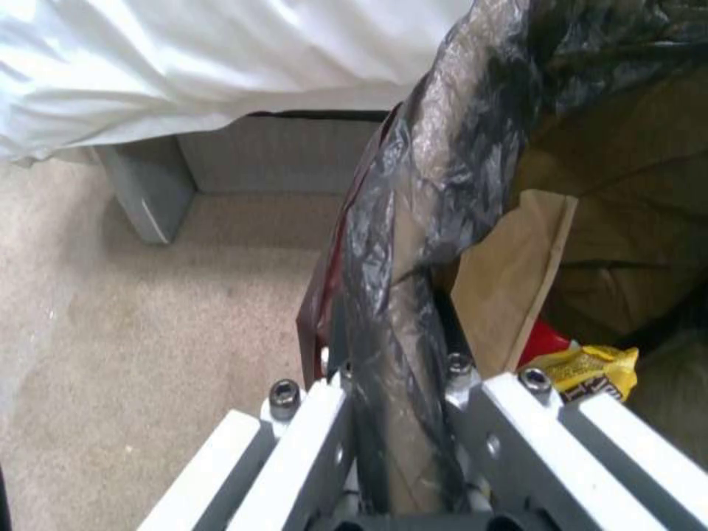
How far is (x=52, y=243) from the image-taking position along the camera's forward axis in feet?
2.108

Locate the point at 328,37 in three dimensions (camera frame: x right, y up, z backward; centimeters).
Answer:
(-2.5, 18.0, -37.1)

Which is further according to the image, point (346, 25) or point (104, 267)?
point (104, 267)

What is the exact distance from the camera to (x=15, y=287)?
0.597 metres

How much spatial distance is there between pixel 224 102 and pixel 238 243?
229 mm

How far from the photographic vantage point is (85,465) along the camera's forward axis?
18.45 inches

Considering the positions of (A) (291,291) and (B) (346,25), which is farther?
(A) (291,291)

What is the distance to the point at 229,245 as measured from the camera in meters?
0.636

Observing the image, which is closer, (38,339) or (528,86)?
(528,86)

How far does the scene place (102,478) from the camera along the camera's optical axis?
1.514 feet

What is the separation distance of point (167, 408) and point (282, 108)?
353 millimetres

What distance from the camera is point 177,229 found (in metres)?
0.652

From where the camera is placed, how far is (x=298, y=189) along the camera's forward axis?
669 millimetres

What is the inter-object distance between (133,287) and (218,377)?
0.692 feet

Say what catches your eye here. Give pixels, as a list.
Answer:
- yellow packet (590,369)
- flat brown paper bag (509,283)

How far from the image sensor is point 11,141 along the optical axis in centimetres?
46.7

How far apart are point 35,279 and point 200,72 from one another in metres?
0.458

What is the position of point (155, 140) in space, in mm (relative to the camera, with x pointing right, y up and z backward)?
(-323, 157, -583)
